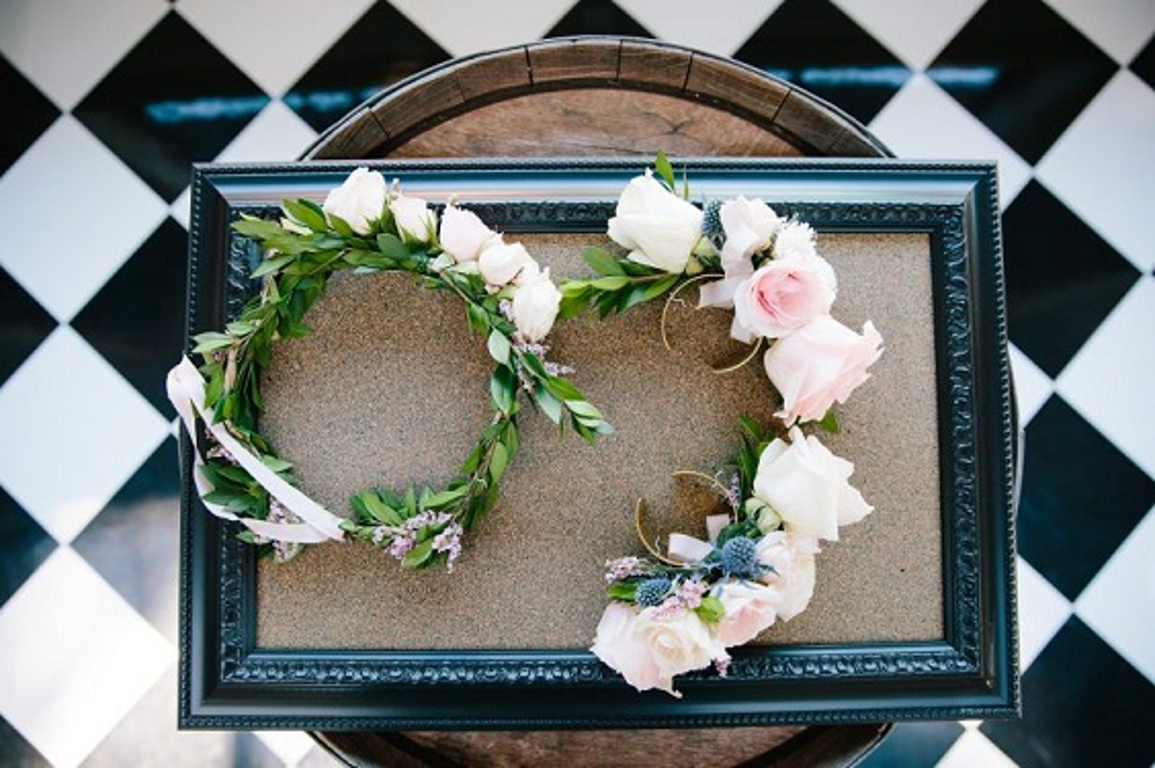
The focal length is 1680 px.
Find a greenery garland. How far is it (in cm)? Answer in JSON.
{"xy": [435, 267], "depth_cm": 126.2}
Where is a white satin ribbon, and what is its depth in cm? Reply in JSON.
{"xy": [259, 472], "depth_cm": 126.4}
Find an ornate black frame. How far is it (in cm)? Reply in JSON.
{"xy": [578, 676], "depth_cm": 129.8}
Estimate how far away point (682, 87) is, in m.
1.40
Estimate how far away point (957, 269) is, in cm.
131.1
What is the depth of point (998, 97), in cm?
176.4
